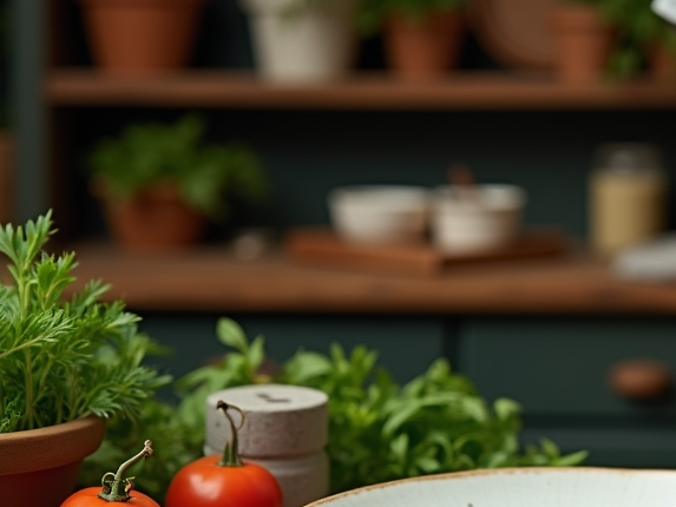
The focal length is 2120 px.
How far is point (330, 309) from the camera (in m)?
2.255
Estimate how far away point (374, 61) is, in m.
2.666
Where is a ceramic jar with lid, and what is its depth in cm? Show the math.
Location: (277, 435)
Opposite edges: (223, 389), (328, 480)
Apparent size = √((328 - 223)² + (480 - 389)²) = 139 px
Real size ≈ 7.7 cm
Depth = focal length × real size / apparent size = 2120 × 7.7 / 139 = 117.4 cm
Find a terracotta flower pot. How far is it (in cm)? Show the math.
Location: (140, 18)
Opposite edges: (84, 14), (197, 21)
Apparent size = √((197 - 84)² + (21 - 14)²) = 113 px
Real size ≈ 13.1 cm
Depth = focal length × real size / apparent size = 2120 × 13.1 / 113 = 245.8 cm
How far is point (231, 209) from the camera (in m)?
2.694
